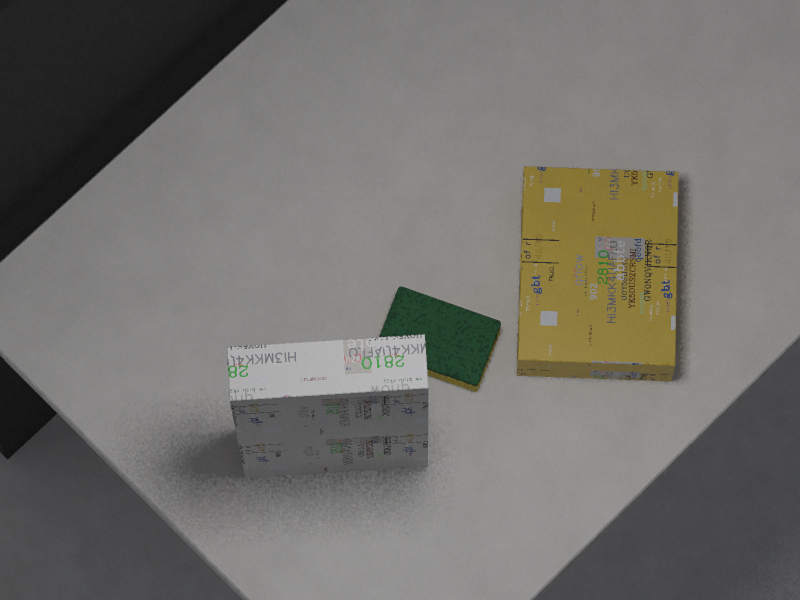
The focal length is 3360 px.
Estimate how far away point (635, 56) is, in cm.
361.8
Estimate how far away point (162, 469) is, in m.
3.485
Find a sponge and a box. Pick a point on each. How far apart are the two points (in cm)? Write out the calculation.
Sponge: at (446, 336), depth ≈ 349.5 cm
Box: at (598, 274), depth ≈ 348.2 cm
Offset in the image plane ≈ 17.0 cm
Depth offset = 349.5 - 348.2 = 1.3 cm
Straight-line distance = √(offset in the image plane² + depth offset²) = √(17.0² + 1.3²) = 17.0 cm
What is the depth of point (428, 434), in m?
3.494
